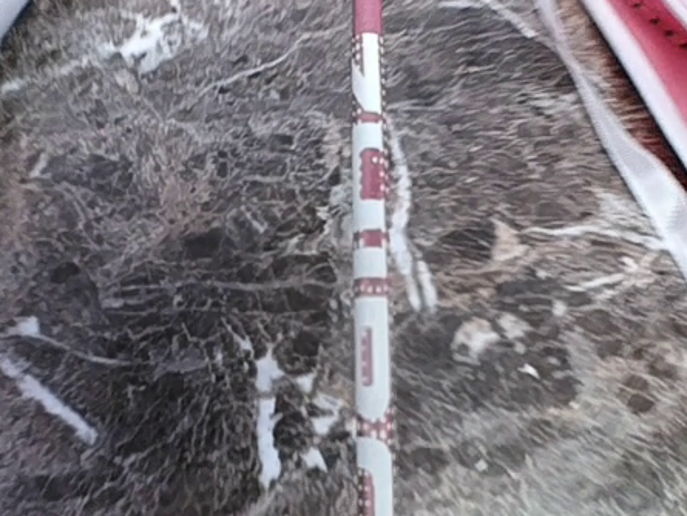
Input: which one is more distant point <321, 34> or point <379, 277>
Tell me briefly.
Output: It's point <321, 34>.
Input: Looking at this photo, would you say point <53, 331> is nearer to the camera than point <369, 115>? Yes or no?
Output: no
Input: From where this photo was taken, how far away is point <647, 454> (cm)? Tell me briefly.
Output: I'd estimate 16.4 cm.
